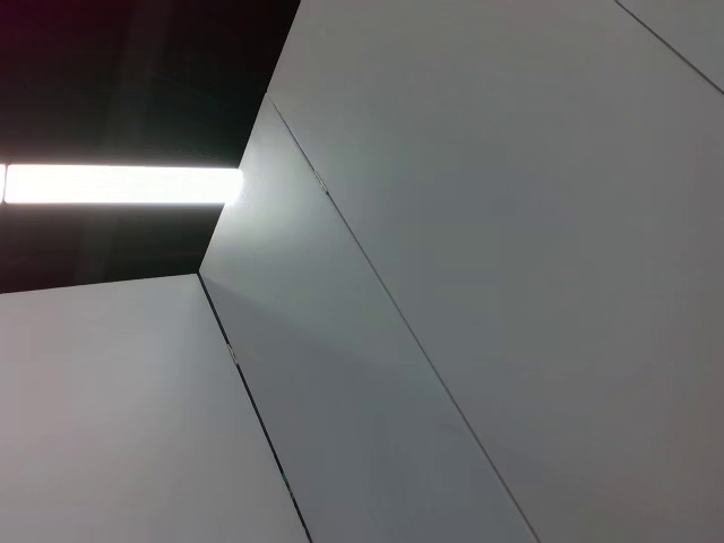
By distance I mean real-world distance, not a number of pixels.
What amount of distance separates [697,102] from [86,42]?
2.524 meters

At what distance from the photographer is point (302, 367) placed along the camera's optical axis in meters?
1.022

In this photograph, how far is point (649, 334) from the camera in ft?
1.845

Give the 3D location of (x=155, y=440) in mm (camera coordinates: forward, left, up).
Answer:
(1045, 324, -254)

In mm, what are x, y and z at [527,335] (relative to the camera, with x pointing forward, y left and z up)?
(666, -153, -60)

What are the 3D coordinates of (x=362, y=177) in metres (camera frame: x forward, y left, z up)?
(0.872, 0.009, 0.123)

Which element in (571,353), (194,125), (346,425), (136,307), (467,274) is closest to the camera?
(571,353)

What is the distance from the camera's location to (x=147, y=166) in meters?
3.062

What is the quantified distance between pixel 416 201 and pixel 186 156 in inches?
104.16

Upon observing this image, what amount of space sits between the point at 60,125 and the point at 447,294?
2496mm

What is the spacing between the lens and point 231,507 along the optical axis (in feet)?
3.322

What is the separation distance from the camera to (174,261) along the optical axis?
12.391 feet

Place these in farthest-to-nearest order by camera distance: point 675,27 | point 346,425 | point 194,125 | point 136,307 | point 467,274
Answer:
point 194,125 > point 136,307 > point 346,425 > point 467,274 > point 675,27

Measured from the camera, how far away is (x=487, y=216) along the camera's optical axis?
0.701 metres

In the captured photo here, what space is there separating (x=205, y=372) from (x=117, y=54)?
75.83 inches

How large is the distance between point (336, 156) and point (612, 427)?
1.641ft

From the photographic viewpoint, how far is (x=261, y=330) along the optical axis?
112.2cm

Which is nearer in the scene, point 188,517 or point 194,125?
point 188,517

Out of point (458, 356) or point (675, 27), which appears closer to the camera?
point (675, 27)

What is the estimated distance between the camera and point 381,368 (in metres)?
0.862

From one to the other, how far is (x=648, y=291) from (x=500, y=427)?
22.1cm

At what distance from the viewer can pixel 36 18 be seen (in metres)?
2.434
